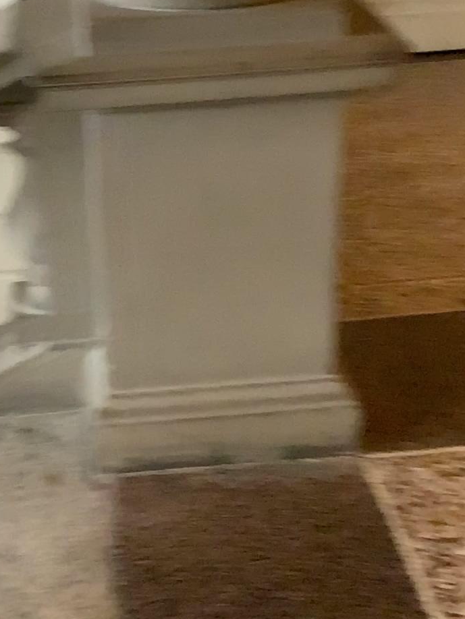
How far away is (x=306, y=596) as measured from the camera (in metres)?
2.01

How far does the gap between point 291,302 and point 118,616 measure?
0.69 metres

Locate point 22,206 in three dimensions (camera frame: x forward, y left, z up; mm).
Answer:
(2354, 465, 227)

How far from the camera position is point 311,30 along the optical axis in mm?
1931

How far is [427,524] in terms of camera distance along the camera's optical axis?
2179 millimetres

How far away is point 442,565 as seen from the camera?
6.84 feet

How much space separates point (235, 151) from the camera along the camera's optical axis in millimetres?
2032

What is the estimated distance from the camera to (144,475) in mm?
2312

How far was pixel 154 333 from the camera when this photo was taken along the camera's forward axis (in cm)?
221

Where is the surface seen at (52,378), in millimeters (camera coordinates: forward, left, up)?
(2484, 415, -160)

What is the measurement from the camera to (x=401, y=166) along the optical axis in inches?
149

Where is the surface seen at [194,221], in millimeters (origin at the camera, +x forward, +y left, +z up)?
(2099, 74, 171)

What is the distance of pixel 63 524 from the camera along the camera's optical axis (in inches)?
85.7
